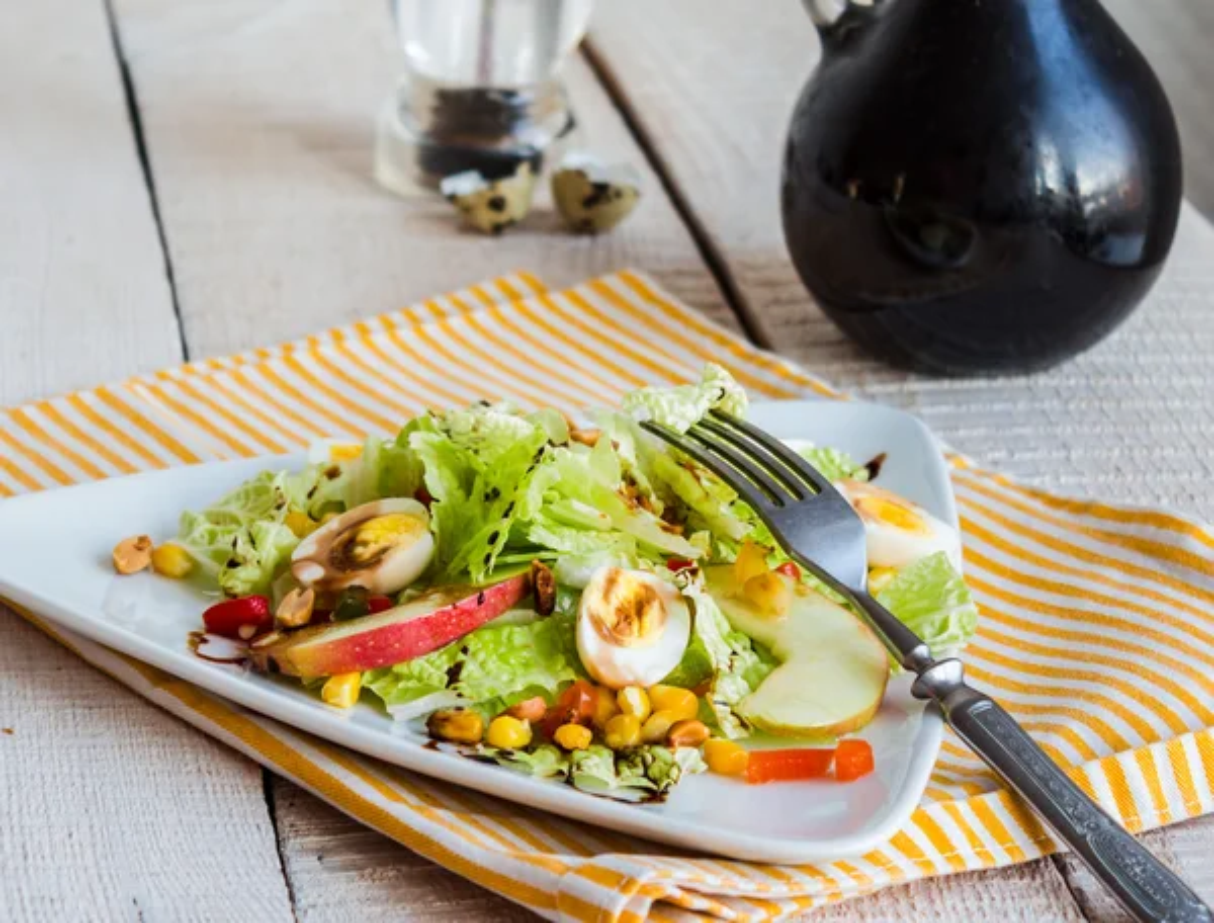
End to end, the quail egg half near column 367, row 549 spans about 3.1 centimeters.
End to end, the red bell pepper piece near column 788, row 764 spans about 1.7 centimeters.
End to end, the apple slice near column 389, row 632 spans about 5.9 centimeters.
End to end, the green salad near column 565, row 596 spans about 18.4 centimeters.
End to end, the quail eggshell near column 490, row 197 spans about 2.7 centimeters.
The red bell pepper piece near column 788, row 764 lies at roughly 56.7 centimeters from the camera.
